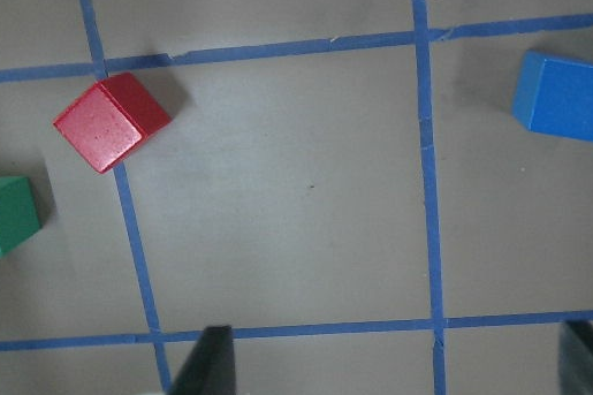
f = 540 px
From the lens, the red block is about 36.7 centimetres away.
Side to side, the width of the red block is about 6.4 centimetres.
